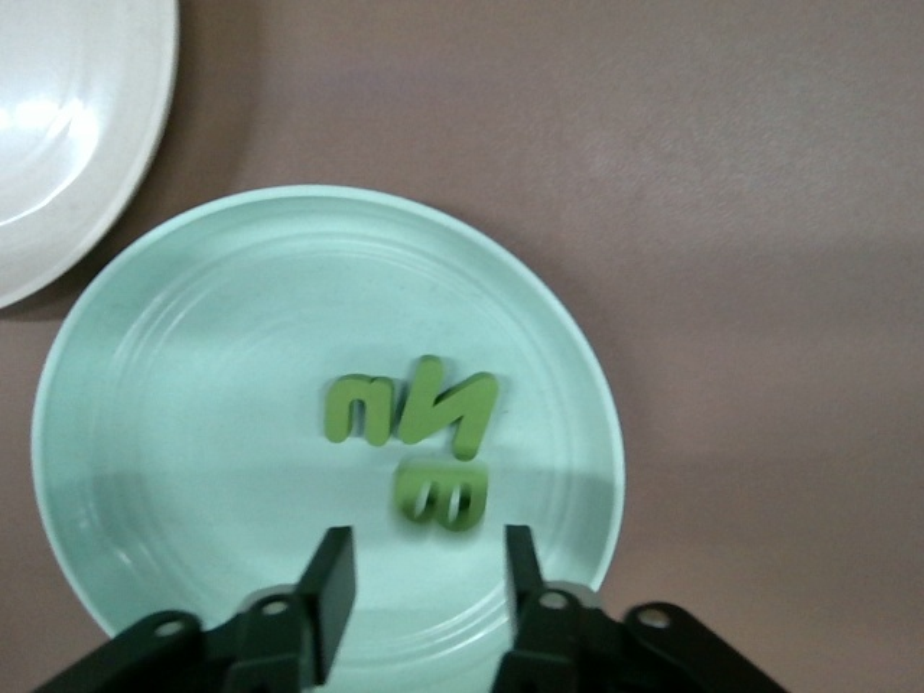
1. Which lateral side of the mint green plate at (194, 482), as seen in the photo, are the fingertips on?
right
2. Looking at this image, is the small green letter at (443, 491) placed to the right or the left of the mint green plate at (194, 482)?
right
